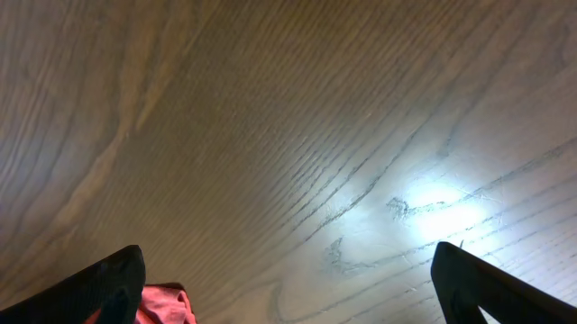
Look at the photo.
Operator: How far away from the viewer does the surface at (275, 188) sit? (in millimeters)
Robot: 231 mm.
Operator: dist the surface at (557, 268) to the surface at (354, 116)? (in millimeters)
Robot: 187 mm.
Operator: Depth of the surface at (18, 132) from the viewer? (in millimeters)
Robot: 262 mm.
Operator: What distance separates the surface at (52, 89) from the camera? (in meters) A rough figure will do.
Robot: 0.24 m.
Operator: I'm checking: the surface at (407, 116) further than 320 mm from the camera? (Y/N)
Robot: N.
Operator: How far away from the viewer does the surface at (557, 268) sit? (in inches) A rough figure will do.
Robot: 8 in.
